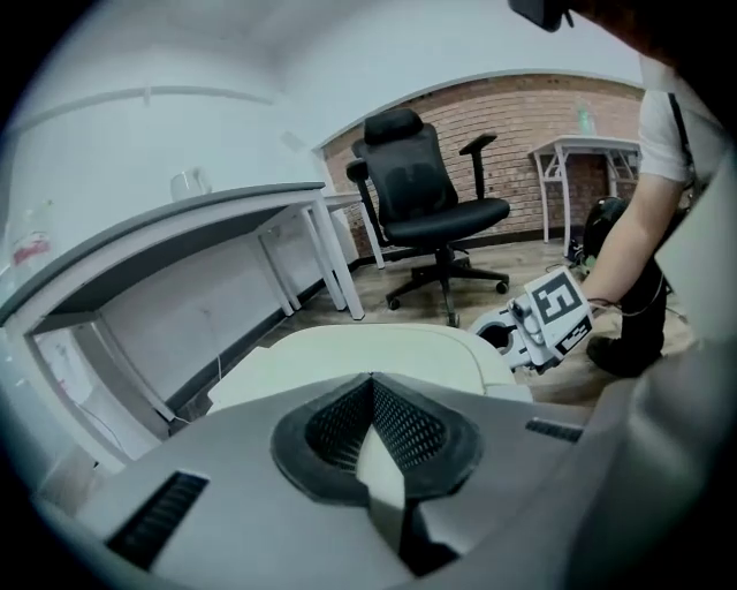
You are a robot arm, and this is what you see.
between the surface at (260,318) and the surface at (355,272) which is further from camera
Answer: surface at (355,272)
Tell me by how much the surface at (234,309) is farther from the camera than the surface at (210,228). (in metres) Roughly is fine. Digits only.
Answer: 0.53
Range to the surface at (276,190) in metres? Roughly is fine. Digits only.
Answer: 0.55
